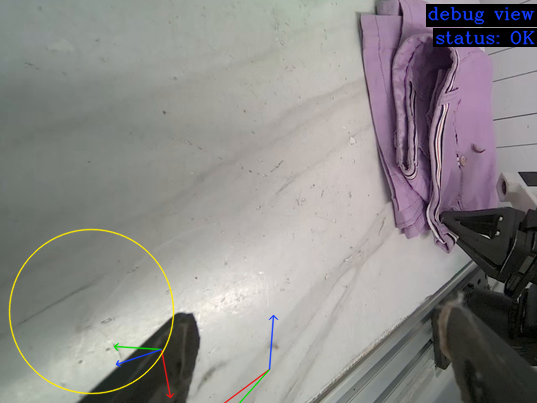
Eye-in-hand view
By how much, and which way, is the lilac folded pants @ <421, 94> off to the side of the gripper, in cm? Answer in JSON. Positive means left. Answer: {"left_cm": -13.6}
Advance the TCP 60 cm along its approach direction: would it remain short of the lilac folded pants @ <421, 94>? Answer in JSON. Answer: {"value": false}
